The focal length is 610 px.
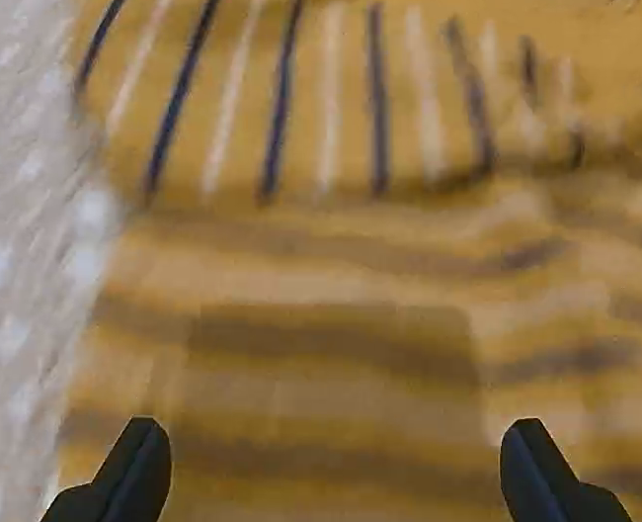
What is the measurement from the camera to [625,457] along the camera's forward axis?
161mm

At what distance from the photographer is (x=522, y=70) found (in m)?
0.270

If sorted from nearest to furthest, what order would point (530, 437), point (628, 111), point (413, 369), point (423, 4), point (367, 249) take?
point (530, 437) < point (413, 369) < point (367, 249) < point (628, 111) < point (423, 4)

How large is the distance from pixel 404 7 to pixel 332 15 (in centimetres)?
4.5

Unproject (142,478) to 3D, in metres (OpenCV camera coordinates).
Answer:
(-0.032, 0.038, 0.101)

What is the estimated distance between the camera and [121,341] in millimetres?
179

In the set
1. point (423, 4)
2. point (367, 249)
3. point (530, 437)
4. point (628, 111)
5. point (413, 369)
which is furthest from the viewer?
point (423, 4)

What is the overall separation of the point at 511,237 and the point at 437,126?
5.8 cm

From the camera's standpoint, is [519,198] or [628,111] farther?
[628,111]

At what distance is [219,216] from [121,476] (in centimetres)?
13.3

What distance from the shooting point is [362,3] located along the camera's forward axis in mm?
305

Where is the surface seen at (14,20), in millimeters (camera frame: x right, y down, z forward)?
(-182, -143, 308)

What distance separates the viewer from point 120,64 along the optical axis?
0.239 metres

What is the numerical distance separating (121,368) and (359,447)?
0.240ft

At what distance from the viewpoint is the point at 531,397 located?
18.1 cm

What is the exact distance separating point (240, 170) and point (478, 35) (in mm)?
155

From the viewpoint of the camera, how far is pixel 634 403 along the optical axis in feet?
0.547

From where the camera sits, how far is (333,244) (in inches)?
8.44

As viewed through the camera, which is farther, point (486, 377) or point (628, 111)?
point (628, 111)

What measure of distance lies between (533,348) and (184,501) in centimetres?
11.9

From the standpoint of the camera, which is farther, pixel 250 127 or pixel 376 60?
pixel 376 60

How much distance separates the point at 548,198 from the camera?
0.233 metres

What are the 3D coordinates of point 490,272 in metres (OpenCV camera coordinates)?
(0.060, 0.004, 0.210)
